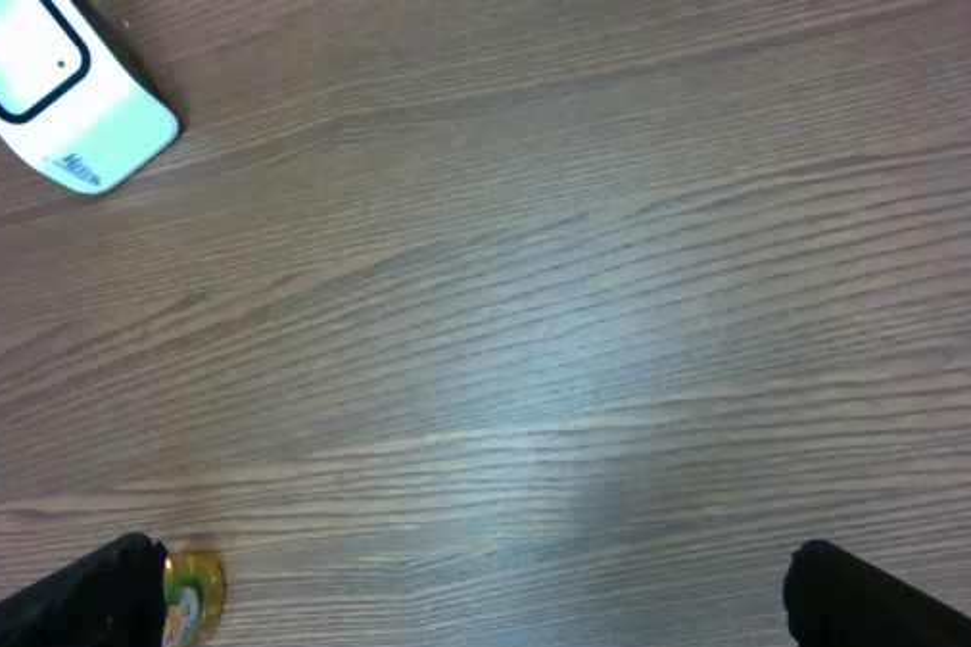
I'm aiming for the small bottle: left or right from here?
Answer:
left
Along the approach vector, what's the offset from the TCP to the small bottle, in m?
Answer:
0.214 m
